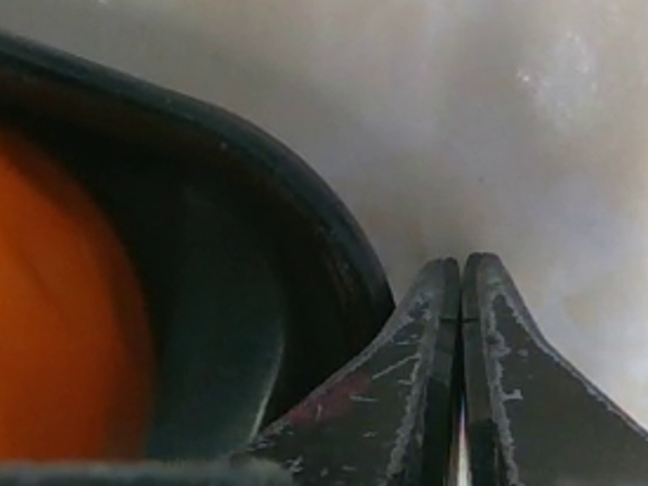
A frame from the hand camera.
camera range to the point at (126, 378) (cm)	14.4
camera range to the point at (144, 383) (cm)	15.1
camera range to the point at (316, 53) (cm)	14.5
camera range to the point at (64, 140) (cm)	14.7
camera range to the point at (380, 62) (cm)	14.5
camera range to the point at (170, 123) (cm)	14.1
